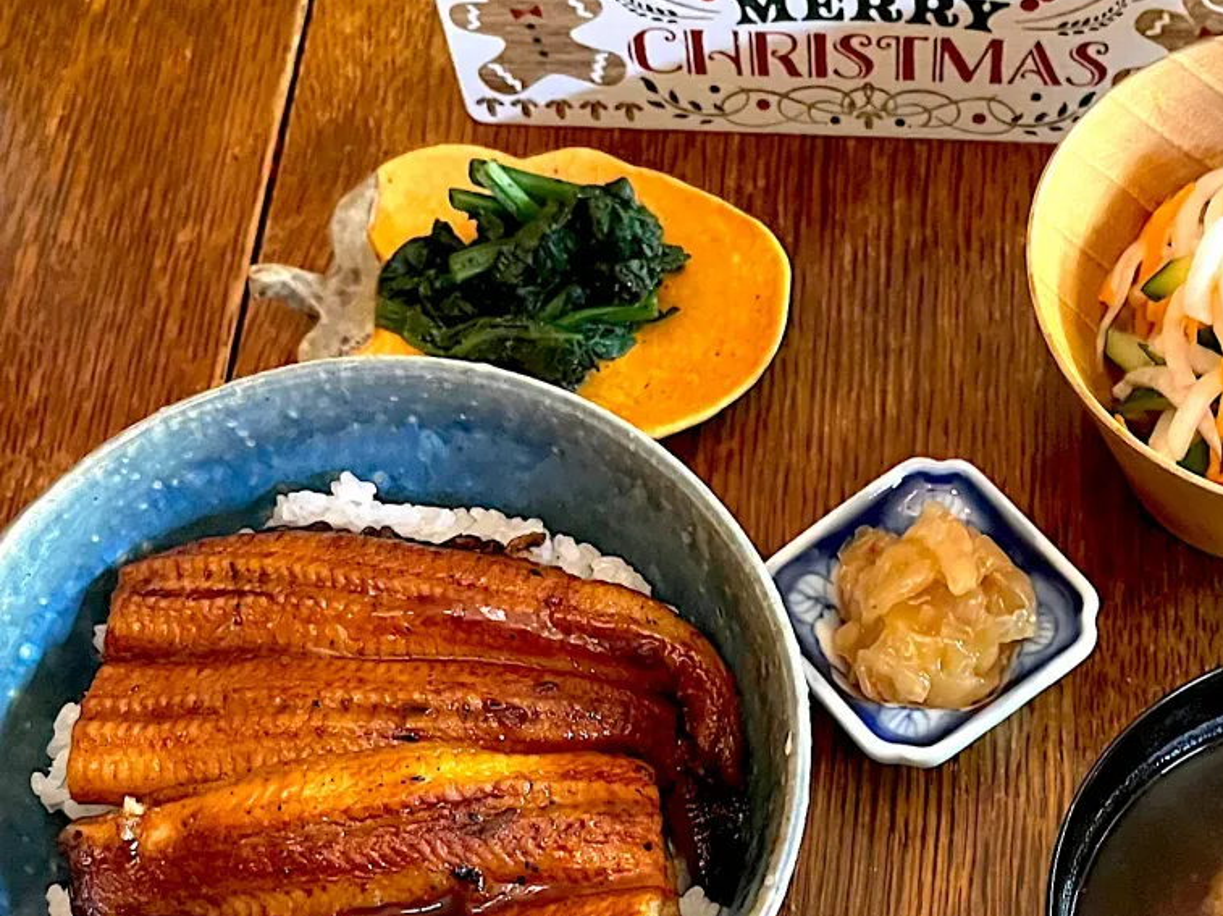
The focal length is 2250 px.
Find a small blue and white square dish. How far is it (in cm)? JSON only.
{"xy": [897, 514], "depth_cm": 50.8}
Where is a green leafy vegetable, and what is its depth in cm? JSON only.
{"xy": [532, 275], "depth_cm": 53.9}
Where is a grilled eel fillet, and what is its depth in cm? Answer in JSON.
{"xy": [416, 617], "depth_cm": 46.6}
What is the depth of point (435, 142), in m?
0.581
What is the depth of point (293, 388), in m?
0.469
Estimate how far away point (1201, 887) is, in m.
0.460
